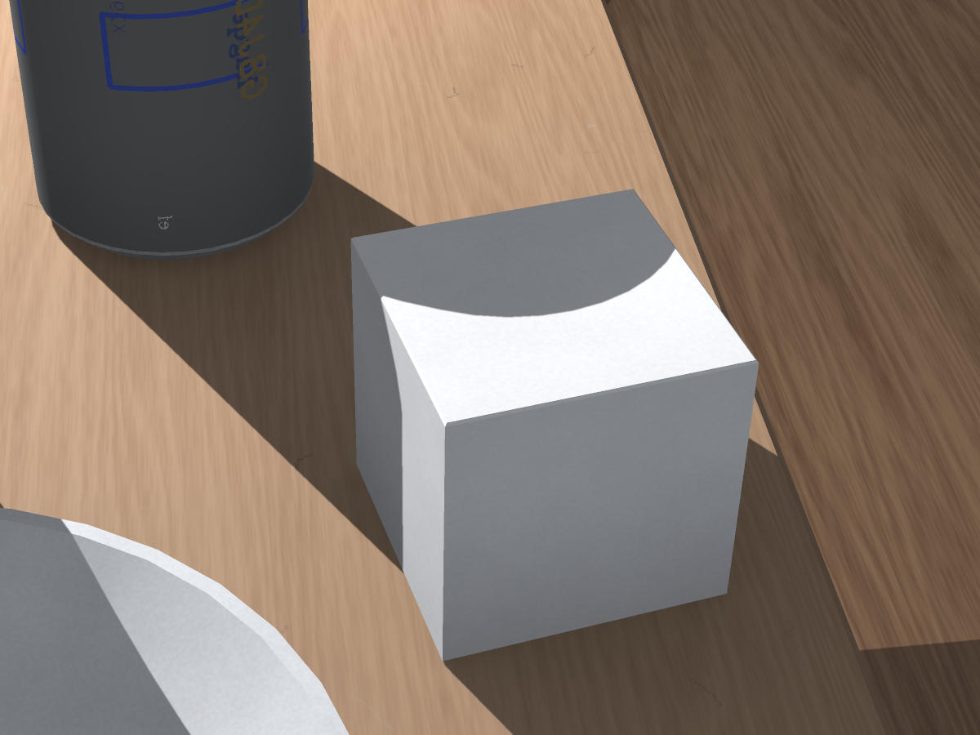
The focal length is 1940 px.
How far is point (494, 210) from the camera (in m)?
0.466
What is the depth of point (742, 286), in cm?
205.8
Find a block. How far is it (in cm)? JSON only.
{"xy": [547, 418], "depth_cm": 32.3}
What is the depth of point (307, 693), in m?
0.314
